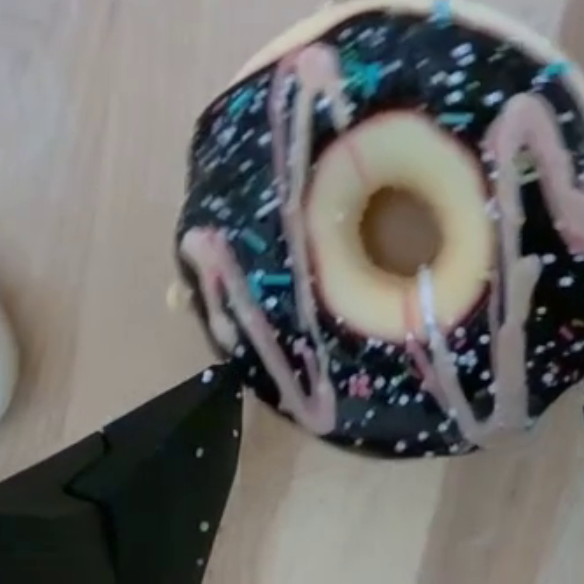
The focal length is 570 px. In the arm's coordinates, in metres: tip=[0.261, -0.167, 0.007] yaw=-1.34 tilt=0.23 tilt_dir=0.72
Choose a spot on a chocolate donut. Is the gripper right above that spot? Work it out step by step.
Chocolate donut: pixel (402, 225)
Spot straight below the gripper: (409, 373)
Error right in the picture ≈ -0.001 m
Error up in the picture ≈ 0.029 m
Picture right, in the arm's axes = (cos(yaw), sin(yaw)) = (cos(-1.34), sin(-1.34)) = (0.229, -0.973)
Picture up, in the arm's axes = (-sin(yaw), cos(yaw)) = (0.973, 0.229)
Move = error right × picture right + error up × picture up = -0.001 × (0.229, -0.973) + 0.029 × (0.973, 0.229) = (0.028, 0.008) m
Target = tip + move = (0.261, -0.167) + (0.028, 0.008) = (0.289, -0.159) m
Length of the move = √(0.028² + 0.008²) = 0.029 m
Lined up (within 0.02 m)? 0.029 ≥ 0.02, so no
